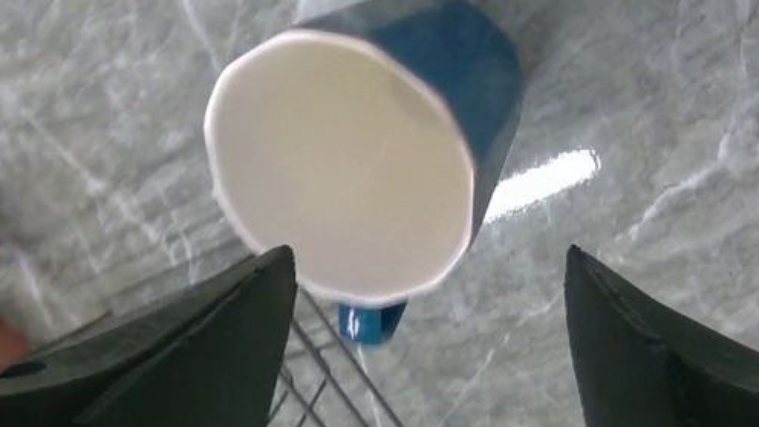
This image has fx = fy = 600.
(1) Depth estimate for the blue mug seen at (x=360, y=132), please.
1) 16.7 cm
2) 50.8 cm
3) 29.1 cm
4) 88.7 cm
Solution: 1) 16.7 cm
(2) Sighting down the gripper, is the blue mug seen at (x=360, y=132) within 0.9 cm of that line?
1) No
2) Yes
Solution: 1) No
